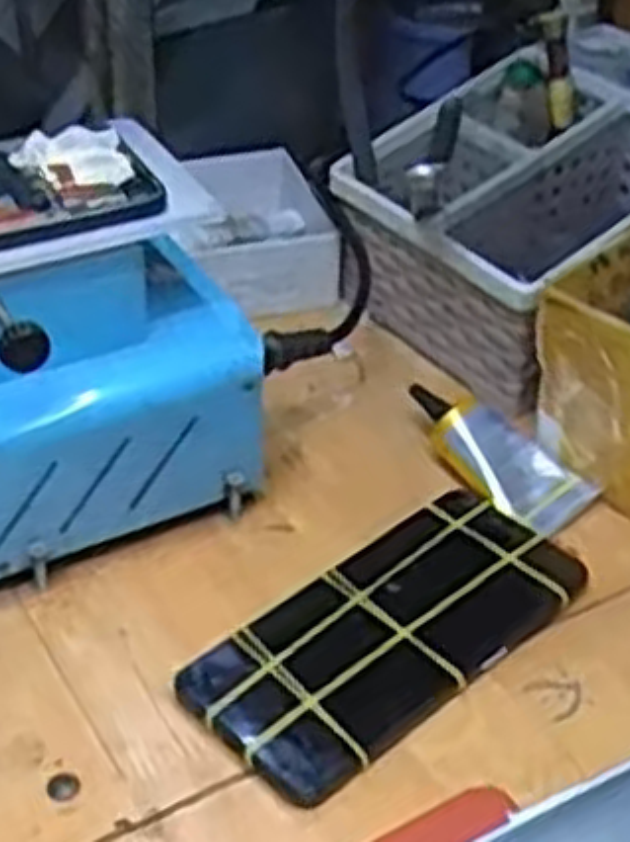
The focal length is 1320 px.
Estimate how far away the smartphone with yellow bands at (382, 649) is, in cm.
50.9
